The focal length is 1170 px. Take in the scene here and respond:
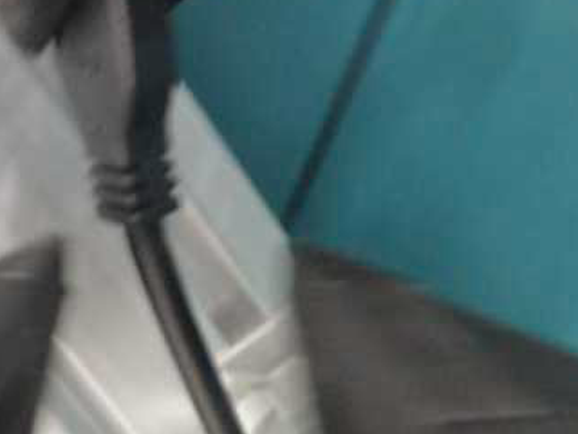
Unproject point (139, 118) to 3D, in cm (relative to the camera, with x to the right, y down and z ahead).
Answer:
(-1.7, -1.1, 13.5)

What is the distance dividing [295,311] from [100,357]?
0.058 m

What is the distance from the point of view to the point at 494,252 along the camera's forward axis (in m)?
0.246

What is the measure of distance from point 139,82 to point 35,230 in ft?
0.213

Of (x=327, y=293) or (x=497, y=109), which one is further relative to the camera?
(x=497, y=109)

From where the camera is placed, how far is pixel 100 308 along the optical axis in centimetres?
19.4

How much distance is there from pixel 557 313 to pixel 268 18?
9.2 cm

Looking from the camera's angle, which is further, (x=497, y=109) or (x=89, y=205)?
(x=497, y=109)

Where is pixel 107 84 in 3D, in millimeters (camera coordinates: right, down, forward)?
(-21, -15, 135)

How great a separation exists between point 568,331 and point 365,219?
56 mm

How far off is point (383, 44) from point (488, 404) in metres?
0.142

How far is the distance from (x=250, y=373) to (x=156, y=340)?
1.8 centimetres

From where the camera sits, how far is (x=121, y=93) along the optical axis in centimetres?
13.3

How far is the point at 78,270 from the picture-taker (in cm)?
19.2

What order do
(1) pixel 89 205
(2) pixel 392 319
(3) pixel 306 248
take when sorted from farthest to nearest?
(1) pixel 89 205 > (3) pixel 306 248 > (2) pixel 392 319

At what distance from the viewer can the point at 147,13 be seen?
130mm

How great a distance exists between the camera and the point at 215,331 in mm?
200

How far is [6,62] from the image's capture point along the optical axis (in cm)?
18.0

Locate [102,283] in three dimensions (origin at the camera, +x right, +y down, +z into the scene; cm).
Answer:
(-3.1, 1.1, 19.4)

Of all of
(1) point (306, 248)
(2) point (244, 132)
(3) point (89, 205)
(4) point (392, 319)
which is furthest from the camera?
(2) point (244, 132)

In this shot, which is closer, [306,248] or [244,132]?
[306,248]

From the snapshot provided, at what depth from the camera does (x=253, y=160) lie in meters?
0.222

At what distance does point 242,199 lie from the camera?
205 millimetres
